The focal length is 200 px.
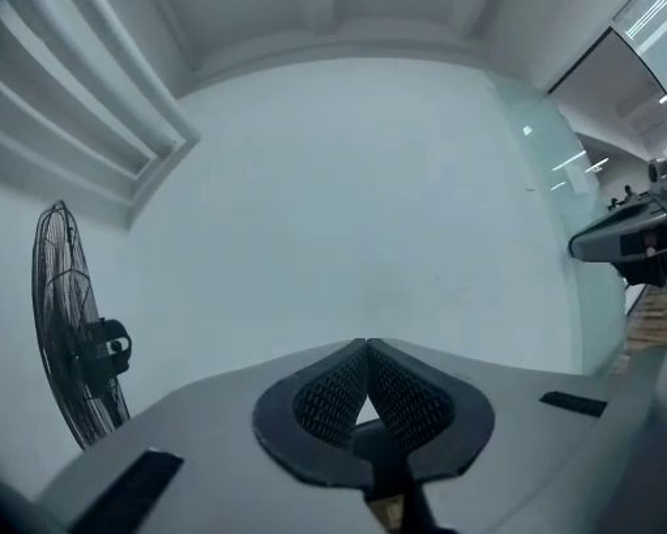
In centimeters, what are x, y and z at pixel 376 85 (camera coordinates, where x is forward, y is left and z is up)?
(85.5, -22.2, 105.5)

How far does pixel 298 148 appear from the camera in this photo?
84.5cm

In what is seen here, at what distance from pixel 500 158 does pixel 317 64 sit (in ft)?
4.21

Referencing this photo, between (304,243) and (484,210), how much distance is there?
0.86m

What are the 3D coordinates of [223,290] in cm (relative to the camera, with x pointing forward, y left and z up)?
(81.6, 47.1, -10.7)

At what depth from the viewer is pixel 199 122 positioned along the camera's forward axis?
913 mm

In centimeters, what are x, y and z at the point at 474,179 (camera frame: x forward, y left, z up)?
(77.7, -70.0, 43.0)

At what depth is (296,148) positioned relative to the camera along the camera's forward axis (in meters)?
0.85

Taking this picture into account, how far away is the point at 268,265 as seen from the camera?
810mm

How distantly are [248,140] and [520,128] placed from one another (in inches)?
67.22

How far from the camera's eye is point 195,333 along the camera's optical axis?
2.657 feet

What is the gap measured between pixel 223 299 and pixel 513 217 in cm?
144.1

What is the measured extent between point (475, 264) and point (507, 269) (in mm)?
191

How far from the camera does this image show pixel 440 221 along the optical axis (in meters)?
0.77

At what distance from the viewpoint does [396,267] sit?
772 mm

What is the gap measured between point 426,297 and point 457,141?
83.9cm

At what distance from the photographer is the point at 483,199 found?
2.514 ft

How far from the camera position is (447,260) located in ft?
2.49
